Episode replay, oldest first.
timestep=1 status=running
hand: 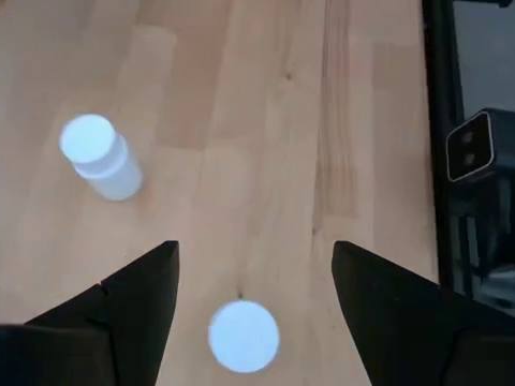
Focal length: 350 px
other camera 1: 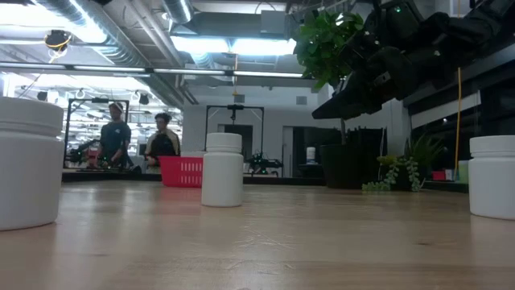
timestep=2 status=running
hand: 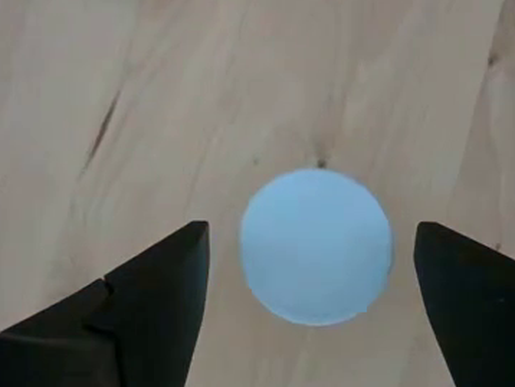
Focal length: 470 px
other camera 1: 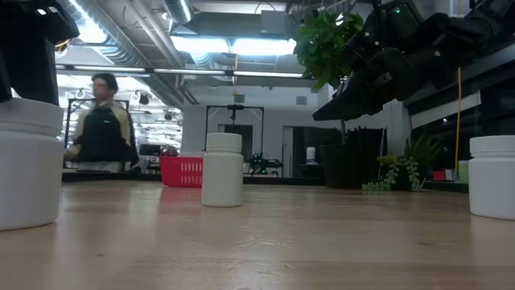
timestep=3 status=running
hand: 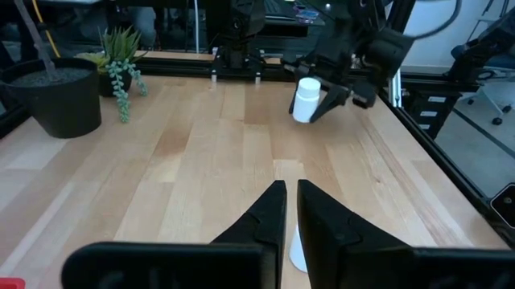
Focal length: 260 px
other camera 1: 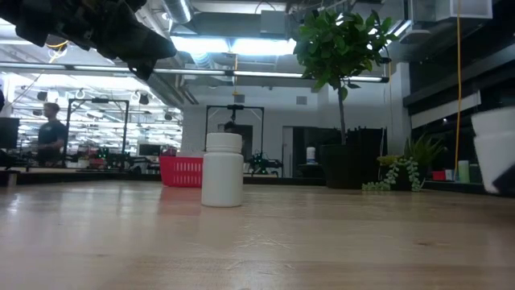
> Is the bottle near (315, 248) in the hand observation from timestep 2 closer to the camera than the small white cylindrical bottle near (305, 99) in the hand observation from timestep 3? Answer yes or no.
yes
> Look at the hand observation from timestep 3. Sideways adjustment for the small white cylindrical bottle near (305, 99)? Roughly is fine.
right: 64 mm
